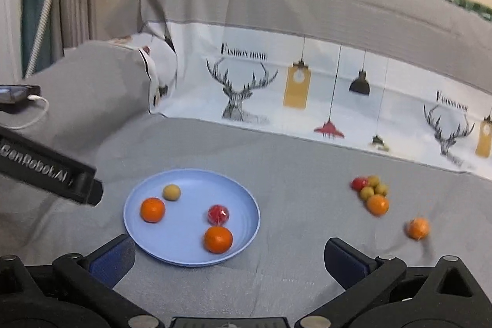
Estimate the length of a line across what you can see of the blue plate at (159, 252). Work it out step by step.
Physical size ≈ 19.7 cm
Edge pixels: (123, 209), (259, 226)
Size in the image = √((259 − 123)² + (226 − 209)²) = 137 px
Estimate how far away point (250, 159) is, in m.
0.58
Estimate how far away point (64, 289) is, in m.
0.07
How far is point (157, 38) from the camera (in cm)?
73.8
